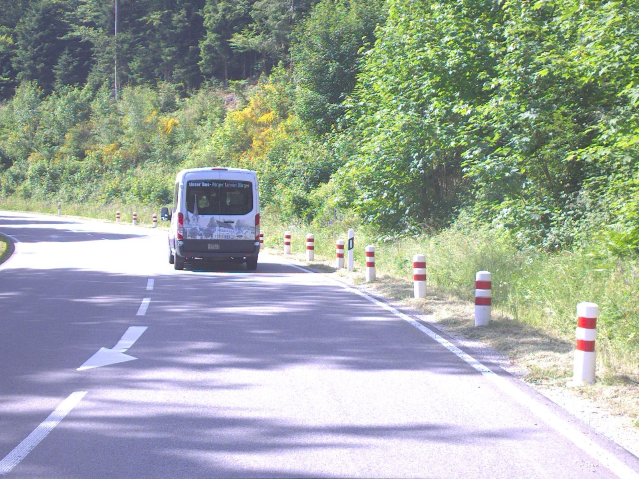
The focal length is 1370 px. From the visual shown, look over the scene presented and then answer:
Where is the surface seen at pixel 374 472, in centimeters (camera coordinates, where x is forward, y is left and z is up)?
(818, -33, -138)

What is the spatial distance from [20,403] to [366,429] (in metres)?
2.94

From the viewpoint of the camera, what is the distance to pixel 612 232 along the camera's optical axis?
22567mm

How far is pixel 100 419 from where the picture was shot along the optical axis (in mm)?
10110

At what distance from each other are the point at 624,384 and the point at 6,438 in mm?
5408

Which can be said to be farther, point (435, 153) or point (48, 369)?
point (435, 153)

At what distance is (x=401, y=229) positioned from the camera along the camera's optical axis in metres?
38.2

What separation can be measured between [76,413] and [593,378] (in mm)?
4581

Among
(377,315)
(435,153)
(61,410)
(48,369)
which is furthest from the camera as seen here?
(435,153)

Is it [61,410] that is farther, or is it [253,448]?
[61,410]

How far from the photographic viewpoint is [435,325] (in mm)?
18312

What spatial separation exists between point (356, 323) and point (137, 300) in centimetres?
545

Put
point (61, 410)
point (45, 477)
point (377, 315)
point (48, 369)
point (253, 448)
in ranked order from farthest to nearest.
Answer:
point (377, 315) > point (48, 369) > point (61, 410) > point (253, 448) > point (45, 477)

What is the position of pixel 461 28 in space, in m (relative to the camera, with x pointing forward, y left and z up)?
(30.95, -3.22, 4.75)

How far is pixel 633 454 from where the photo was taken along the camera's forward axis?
350 inches

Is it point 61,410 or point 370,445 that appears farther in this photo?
point 61,410

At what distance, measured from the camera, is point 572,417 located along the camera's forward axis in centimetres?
1044

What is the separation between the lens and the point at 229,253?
104 ft

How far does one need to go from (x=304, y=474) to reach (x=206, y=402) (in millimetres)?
2974

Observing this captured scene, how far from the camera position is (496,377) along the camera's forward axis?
1288 cm

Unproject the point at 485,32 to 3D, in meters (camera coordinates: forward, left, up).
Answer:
(31.10, -3.77, 4.67)

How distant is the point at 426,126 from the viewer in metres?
32.1

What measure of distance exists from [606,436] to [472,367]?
416cm
